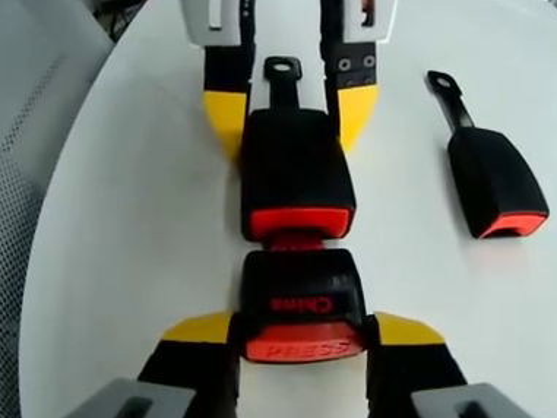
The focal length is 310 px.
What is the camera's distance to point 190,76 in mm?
213

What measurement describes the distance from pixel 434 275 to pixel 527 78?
301mm

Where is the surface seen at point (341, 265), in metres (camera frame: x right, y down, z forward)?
(0.026, 0.024, 0.125)

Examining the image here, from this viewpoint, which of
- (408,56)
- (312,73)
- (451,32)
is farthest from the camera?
(451,32)

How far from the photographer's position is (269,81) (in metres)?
0.204

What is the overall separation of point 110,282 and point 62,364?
0.179ft

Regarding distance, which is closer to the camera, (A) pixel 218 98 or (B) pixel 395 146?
(A) pixel 218 98

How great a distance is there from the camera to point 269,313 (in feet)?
0.368

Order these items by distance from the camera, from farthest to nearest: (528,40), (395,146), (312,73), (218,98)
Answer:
(528,40) → (312,73) → (395,146) → (218,98)

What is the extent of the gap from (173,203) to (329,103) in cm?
9.9

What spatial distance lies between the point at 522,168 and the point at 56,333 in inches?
10.98

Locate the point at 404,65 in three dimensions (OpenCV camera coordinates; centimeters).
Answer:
(11.0, -12.4, 23.3)

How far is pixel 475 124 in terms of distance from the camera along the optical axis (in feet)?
0.663

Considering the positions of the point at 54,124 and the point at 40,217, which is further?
the point at 54,124

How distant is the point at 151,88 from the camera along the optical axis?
0.676ft

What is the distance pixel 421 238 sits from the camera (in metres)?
0.155

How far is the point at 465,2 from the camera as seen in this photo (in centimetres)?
35.5

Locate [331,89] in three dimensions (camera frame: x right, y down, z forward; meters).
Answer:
(0.026, -0.059, 0.144)

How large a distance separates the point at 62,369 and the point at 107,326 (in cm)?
3.9

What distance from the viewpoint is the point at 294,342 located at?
10.8 centimetres

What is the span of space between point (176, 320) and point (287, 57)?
197 mm

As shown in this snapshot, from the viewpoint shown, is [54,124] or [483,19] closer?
[54,124]

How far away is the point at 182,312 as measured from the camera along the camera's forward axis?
0.438 ft
